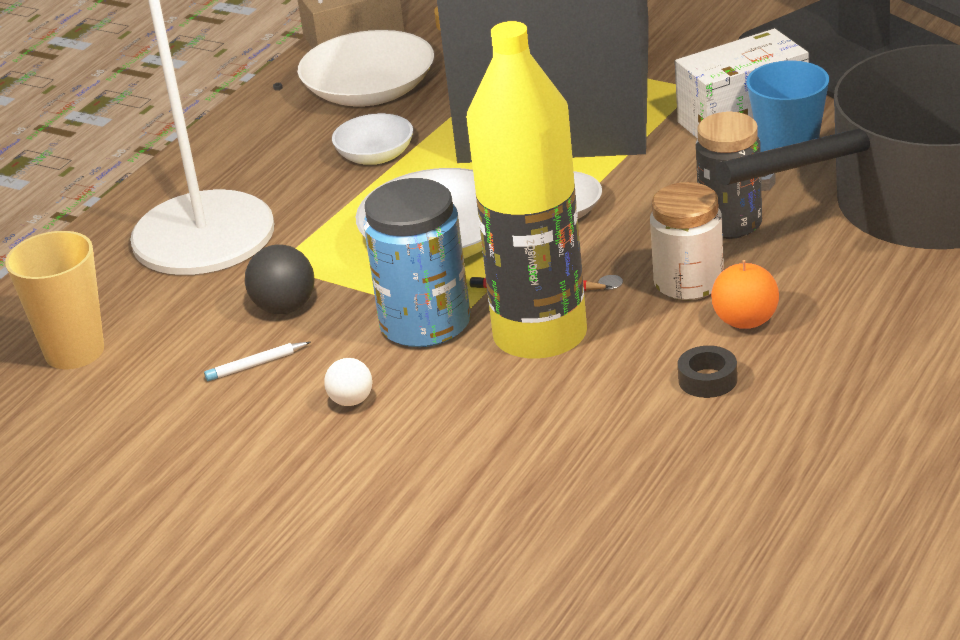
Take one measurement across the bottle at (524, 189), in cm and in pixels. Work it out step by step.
True span ~ 8.6 cm
Opposite edges: (476, 194), (574, 185)
Span in the image = sqrt((574 - 476)**2 + (194 - 185)**2) = 98 px
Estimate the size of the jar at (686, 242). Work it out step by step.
True span ~ 10.9 cm
Opposite edges: (684, 182), (689, 299)
Span in the image = sqrt((689 - 684)**2 + (299 - 182)**2) = 117 px
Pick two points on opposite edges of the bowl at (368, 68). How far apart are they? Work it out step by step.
True span ~ 14.9 cm
Opposite edges: (298, 68), (429, 68)
Span in the image = 429 - 298 = 131 px
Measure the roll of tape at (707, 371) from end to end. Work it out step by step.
True span ~ 5.0 cm
Opposite edges: (678, 371), (736, 371)
Span in the image = 736 - 678 = 58 px
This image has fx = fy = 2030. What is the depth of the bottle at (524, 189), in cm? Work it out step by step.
Distance from the camera = focal length * true span / span in the image = 2030 * 8.6 / 98 = 178.1 cm
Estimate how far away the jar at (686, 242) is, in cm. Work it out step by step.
Distance from the camera = focal length * true span / span in the image = 2030 * 10.9 / 117 = 189.1 cm
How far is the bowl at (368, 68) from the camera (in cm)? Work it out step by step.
Distance from the camera = focal length * true span / span in the image = 2030 * 14.9 / 131 = 230.9 cm
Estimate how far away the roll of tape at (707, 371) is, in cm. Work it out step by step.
Distance from the camera = focal length * true span / span in the image = 2030 * 5.0 / 58 = 175.0 cm
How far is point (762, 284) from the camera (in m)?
1.824
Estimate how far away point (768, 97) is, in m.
2.036
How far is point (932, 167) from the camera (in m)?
1.878
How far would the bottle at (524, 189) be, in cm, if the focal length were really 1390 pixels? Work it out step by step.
Distance from the camera = focal length * true span / span in the image = 1390 * 8.6 / 98 = 122.0 cm
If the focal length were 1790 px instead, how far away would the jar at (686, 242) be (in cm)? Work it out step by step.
Distance from the camera = focal length * true span / span in the image = 1790 * 10.9 / 117 = 166.8 cm
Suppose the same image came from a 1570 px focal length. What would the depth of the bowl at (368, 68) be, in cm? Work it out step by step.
Distance from the camera = focal length * true span / span in the image = 1570 * 14.9 / 131 = 178.6 cm
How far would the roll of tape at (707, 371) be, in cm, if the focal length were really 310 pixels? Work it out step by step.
Distance from the camera = focal length * true span / span in the image = 310 * 5.0 / 58 = 26.7 cm
